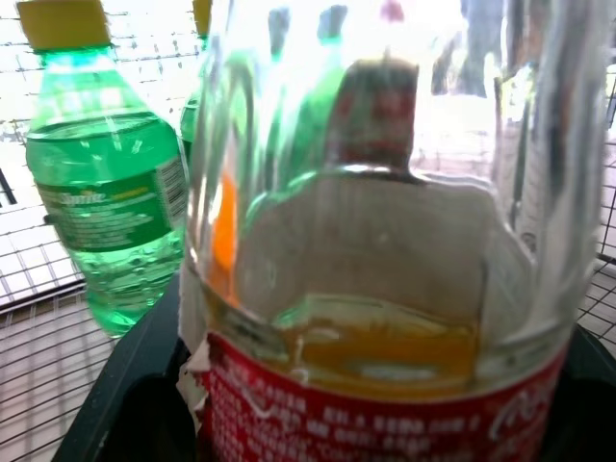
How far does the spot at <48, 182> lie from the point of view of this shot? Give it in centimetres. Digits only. 14.5
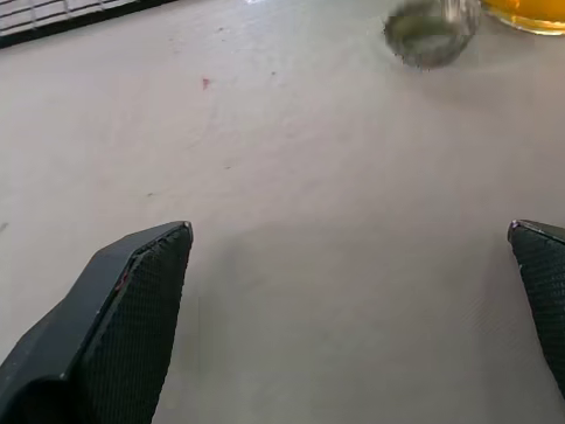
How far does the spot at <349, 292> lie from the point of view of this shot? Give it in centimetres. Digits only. 10.3
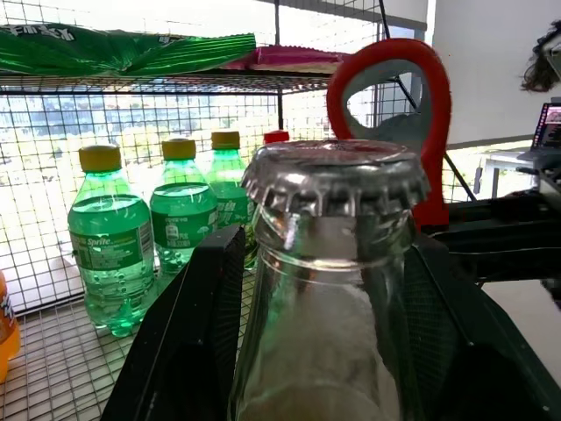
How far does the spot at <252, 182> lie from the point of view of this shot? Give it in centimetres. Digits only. 7.2
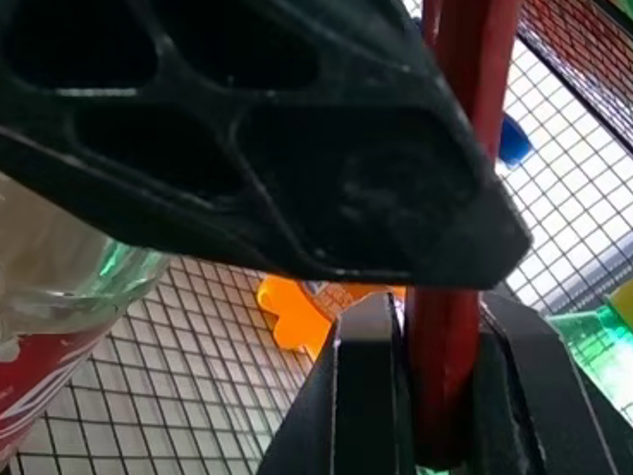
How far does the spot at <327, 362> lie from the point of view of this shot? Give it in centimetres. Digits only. 7.6
